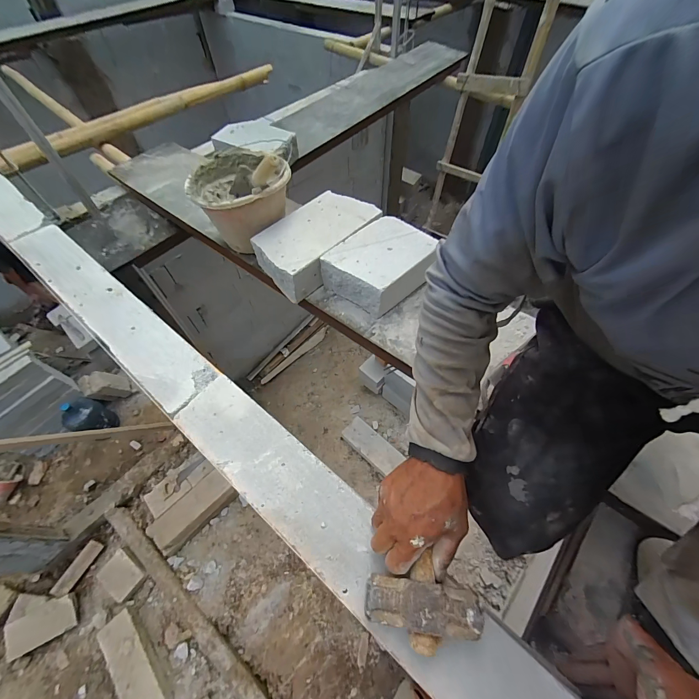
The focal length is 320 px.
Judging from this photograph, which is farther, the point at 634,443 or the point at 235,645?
the point at 235,645

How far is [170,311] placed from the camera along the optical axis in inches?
78.27

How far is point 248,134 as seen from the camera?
1.399 metres

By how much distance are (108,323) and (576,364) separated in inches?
27.94

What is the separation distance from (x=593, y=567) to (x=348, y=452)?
2167 mm

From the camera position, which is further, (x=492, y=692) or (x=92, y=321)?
(x=92, y=321)

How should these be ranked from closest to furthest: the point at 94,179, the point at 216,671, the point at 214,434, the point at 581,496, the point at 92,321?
the point at 581,496
the point at 214,434
the point at 92,321
the point at 94,179
the point at 216,671

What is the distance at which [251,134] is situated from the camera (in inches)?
55.32

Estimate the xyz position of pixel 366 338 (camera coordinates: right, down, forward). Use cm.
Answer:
(4.2, -2.7, 80.6)

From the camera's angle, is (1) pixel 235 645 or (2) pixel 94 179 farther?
(1) pixel 235 645

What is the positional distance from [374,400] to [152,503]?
1.846 m

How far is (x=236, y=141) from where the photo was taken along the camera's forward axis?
137.2 centimetres

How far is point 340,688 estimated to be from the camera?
194.5cm

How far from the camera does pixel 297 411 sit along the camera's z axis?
2765 mm

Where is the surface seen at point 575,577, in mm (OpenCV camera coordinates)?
(400, 403, 571)

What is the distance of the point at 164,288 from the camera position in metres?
1.873

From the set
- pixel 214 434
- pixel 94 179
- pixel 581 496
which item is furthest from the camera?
pixel 94 179

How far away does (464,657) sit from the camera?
1.045 feet

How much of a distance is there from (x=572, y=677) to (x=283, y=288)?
2.814 feet

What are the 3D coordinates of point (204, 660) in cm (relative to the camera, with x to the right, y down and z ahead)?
(-91.1, 195.9, 203.5)

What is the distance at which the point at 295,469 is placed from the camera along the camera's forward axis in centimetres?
41.7

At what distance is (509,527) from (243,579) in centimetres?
249.0

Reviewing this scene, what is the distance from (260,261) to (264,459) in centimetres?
64.9
